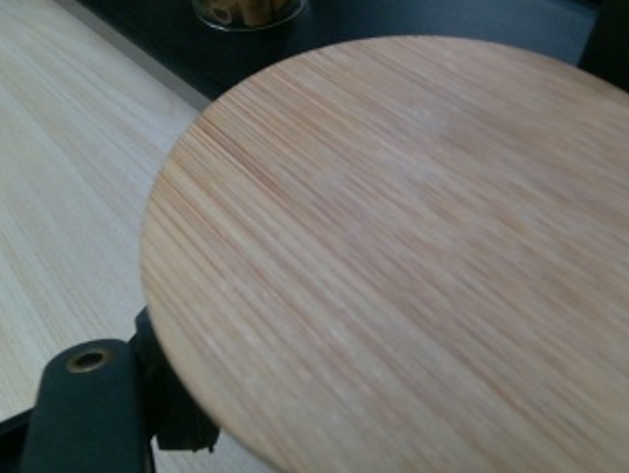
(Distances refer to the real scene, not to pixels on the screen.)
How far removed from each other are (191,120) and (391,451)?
202mm

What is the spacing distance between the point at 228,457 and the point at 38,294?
94 millimetres

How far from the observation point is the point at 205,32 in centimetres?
25.1

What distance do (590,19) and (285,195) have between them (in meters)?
0.251

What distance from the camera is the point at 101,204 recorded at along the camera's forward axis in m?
0.197

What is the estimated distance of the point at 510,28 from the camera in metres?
0.233

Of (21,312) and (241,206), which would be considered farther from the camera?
(21,312)

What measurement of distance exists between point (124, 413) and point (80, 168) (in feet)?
0.565

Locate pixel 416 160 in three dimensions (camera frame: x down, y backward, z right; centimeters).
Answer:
(-1.2, -7.2, 1.7)

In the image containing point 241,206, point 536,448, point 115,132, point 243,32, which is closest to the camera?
point 536,448

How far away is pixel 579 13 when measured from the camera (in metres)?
0.235

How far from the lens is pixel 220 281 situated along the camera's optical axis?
0.065 meters

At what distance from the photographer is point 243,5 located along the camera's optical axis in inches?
9.33

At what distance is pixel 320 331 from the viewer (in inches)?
2.32

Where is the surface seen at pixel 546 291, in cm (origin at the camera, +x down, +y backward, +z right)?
(0.7, -5.8, 3.1)

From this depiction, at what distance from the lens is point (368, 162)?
73 mm

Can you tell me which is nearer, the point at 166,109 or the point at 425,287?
the point at 425,287

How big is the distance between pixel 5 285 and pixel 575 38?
11.06 inches

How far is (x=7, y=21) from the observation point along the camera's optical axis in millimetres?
288

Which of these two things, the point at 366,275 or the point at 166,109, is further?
the point at 166,109

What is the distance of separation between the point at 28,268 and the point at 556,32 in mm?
268

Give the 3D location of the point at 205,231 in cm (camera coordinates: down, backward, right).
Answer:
(-0.1, -7.0, -1.6)

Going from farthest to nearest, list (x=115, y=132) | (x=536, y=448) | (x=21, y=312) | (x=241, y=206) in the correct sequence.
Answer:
(x=115, y=132)
(x=21, y=312)
(x=241, y=206)
(x=536, y=448)
